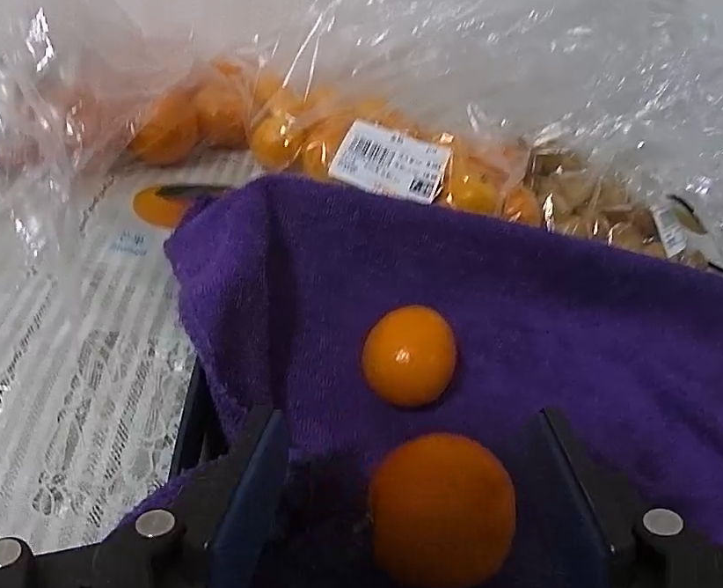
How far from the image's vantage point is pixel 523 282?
23.8 cm

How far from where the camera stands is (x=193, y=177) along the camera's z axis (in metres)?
0.274

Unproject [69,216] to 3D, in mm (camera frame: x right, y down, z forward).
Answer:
(-129, -33, 212)

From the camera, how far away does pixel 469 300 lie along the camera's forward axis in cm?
23.3

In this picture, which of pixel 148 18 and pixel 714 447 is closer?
pixel 714 447

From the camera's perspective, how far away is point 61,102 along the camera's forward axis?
19.8 centimetres

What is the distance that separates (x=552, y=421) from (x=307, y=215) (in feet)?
0.459

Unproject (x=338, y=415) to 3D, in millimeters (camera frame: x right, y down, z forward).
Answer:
(-8, 40, 176)

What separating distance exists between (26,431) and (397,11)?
28.1 centimetres

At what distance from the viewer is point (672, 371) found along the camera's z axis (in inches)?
9.07

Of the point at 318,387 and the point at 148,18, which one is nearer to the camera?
the point at 318,387

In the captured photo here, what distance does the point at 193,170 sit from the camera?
279 mm

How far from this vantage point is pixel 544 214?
0.293 meters

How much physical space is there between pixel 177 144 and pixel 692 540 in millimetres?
280

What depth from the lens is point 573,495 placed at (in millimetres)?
82

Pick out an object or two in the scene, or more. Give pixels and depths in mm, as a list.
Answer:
- purple towel [550, 303]: 242 mm
- round tangerine [442, 510]: 112 mm

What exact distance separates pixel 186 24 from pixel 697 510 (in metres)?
0.403
